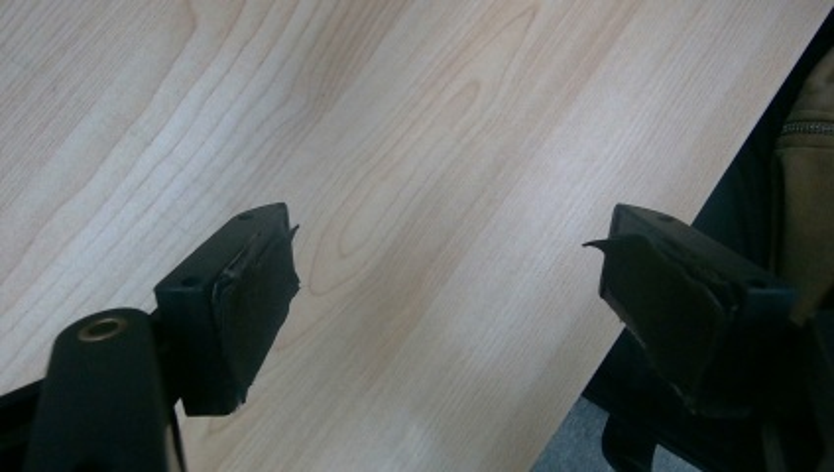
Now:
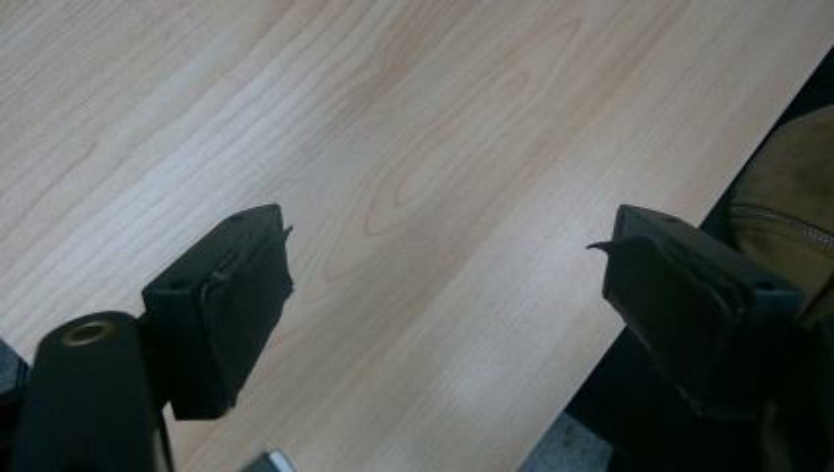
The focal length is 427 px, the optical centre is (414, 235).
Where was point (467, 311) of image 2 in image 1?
[429, 364]
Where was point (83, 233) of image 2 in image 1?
out of view
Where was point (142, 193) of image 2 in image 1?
[58, 278]
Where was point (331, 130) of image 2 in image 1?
[258, 180]
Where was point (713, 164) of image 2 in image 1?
[697, 163]
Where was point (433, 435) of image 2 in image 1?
out of view
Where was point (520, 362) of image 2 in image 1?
[490, 410]
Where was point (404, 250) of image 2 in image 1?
[354, 306]
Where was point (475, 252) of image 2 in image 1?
[433, 299]
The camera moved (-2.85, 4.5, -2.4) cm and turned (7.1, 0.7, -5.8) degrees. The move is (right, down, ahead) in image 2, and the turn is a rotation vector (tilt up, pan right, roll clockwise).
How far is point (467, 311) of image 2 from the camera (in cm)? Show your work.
Same point in image 1: (429, 364)
Lens distortion: small
With the camera's turn undone = (429, 364) rotated by (-7.1, -0.7, 5.8) degrees = (408, 425)
Parallax in y = 425 − 311 = 114 px
Pixels from centre = 425 − 235 = 190 px
Depth = (focal length × move down − pixels from centre × move ahead) ÷ parallax = (427 × 4.5 − 190 × (-2.4)) ÷ 114 = (1921.5 − (-456)) ÷ 114 = 2377.5 ÷ 114 = 20.9 cm
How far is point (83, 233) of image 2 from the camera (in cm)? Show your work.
Same point in image 1: out of view, so can't triangulate
Depth by eye ≈ 19.6 cm
